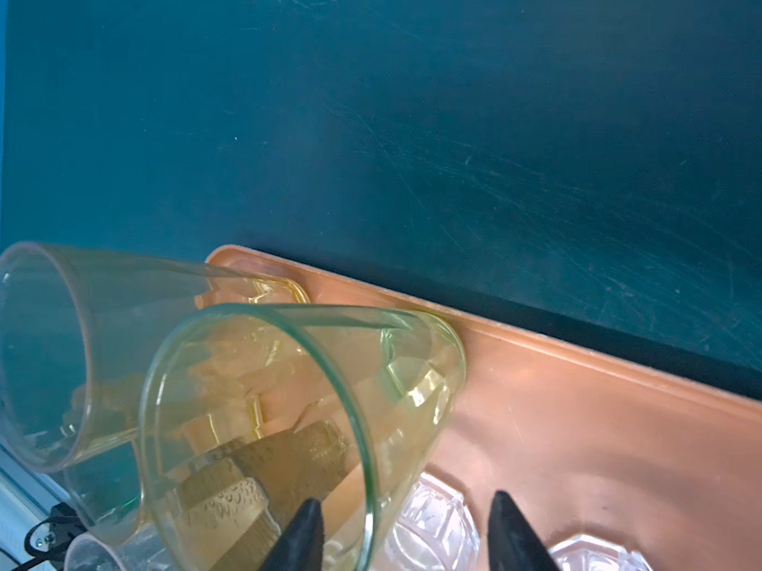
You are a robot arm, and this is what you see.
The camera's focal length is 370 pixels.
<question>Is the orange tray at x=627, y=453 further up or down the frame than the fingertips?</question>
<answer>Up</answer>
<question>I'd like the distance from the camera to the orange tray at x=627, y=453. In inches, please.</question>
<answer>7.2 inches</answer>
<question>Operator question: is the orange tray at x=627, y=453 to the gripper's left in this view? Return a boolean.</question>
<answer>False</answer>
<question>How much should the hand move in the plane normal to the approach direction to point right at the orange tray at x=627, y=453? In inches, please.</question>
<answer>Right: 4.5 inches and down: 2.2 inches</answer>
